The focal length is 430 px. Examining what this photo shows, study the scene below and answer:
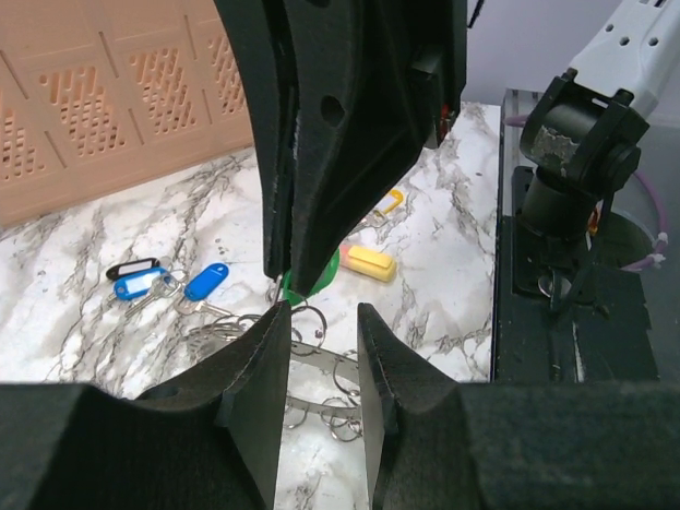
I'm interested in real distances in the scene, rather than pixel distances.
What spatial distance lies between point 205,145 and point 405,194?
0.812ft

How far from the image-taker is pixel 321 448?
29.3cm

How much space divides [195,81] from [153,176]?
0.122 m

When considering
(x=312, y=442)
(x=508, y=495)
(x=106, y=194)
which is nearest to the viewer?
(x=508, y=495)

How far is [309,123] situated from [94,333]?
31.8cm

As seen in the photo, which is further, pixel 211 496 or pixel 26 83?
pixel 26 83

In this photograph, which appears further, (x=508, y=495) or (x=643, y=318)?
(x=643, y=318)

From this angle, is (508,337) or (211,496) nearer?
(211,496)

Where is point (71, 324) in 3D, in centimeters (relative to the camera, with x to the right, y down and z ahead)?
(-23.0, 6.0, 36.4)

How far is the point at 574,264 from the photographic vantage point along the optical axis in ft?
1.312

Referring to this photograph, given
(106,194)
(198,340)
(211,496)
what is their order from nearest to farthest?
(211,496) < (198,340) < (106,194)

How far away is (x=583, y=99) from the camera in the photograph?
0.334 m

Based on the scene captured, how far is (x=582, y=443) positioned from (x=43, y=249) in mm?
508

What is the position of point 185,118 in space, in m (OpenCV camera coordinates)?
(-0.176, -0.155, 0.485)

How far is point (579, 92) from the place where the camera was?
0.336m

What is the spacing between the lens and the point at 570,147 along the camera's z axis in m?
0.338

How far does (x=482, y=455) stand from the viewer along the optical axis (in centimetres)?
3.0

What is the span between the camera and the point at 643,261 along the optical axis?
0.405 meters

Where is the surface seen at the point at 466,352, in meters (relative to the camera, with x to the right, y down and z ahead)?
(0.103, 0.079, 0.345)

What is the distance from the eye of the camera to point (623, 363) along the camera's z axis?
13.16 inches

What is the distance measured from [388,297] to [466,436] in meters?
0.356

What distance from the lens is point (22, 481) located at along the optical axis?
3.0cm

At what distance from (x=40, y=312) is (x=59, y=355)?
0.055m
